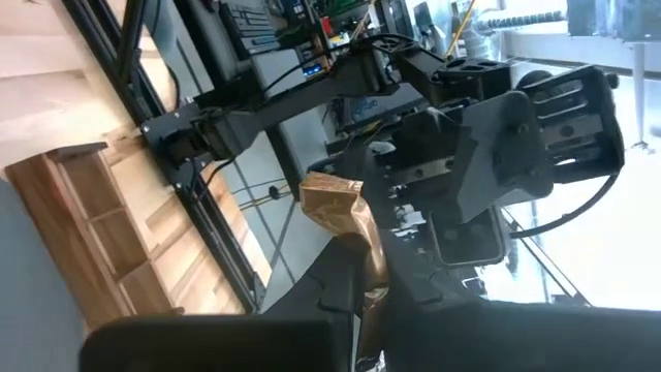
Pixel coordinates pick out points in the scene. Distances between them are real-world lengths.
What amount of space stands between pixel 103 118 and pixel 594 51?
360.6cm

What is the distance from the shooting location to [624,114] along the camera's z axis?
2.755 meters

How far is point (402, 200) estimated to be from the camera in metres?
0.224

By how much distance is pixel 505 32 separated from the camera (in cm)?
394.7

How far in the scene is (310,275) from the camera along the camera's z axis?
0.072m

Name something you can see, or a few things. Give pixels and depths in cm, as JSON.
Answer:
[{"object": "sachet", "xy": [333, 198], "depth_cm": 9.0}]

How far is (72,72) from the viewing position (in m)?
0.466

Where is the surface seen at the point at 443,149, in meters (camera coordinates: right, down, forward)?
(0.073, -0.024, 0.210)

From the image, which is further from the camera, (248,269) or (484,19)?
(484,19)

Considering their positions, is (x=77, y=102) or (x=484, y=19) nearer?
(x=77, y=102)

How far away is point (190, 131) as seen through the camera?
22.54 inches

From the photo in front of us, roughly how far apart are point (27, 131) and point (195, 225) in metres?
0.303

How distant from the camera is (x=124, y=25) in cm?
49.3

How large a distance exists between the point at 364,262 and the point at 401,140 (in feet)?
0.505

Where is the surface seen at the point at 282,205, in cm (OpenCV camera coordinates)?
(-50.1, 18.9, 369.1)

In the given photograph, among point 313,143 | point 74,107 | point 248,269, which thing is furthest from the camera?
point 313,143

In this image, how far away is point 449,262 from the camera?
0.238m

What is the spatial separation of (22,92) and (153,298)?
0.956 ft
